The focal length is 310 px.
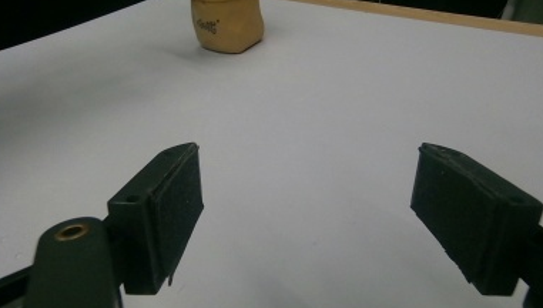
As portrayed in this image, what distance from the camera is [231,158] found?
22.4 cm

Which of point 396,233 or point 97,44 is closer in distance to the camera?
point 396,233

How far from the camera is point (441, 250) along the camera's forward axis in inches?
5.97

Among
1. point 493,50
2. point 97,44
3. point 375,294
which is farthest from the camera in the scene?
point 97,44

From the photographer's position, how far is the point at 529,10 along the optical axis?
1255 millimetres

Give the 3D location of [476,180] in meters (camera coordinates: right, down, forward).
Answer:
(0.051, 0.006, 0.074)

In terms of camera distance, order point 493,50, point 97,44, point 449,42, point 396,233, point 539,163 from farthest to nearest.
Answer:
point 97,44, point 449,42, point 493,50, point 539,163, point 396,233

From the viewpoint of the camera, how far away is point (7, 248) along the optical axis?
0.19m

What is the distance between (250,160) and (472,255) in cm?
16.1

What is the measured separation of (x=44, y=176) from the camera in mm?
236

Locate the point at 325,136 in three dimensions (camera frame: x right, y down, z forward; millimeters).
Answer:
(41, -13, 230)

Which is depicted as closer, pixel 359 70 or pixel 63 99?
pixel 359 70

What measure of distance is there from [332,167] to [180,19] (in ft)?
1.28

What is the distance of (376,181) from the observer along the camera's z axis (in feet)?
0.63

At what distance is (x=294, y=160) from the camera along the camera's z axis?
215 mm

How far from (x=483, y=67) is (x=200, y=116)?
25.9 centimetres

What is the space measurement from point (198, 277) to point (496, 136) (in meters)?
0.21

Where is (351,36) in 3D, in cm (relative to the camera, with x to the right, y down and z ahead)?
(9.3, -13.7, 35.7)

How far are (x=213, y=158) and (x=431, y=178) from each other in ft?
0.54

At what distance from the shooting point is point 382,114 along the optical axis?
24.1 centimetres

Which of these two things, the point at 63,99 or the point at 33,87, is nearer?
the point at 63,99

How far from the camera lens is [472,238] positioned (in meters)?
0.07

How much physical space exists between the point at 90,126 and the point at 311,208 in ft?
0.71
